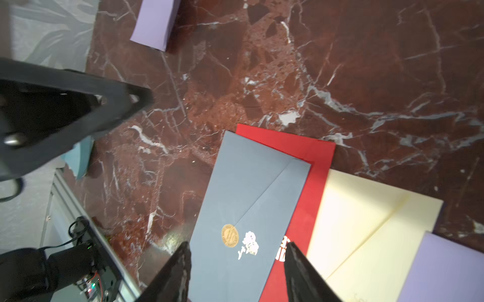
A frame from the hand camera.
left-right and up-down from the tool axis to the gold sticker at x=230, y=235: left 0.9 cm, down 9.2 cm
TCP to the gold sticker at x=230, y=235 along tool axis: 8.3 cm
